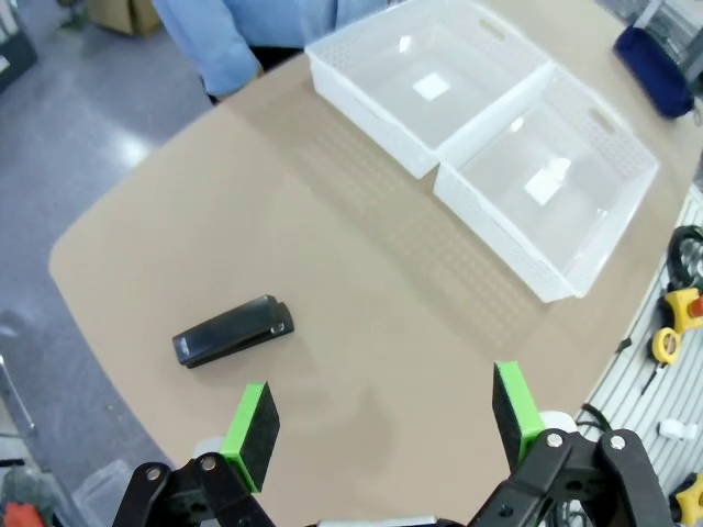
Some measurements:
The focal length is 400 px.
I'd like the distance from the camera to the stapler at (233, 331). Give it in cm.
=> Roughly 35.6 centimetres.
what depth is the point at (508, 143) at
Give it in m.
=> The depth is 0.505 metres.
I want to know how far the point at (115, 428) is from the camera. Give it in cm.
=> 120.5 centimetres from the camera.
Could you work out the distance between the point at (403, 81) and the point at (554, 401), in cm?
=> ~46.4 centimetres
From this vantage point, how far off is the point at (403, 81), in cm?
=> About 52.3 centimetres.
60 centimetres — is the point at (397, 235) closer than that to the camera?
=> yes
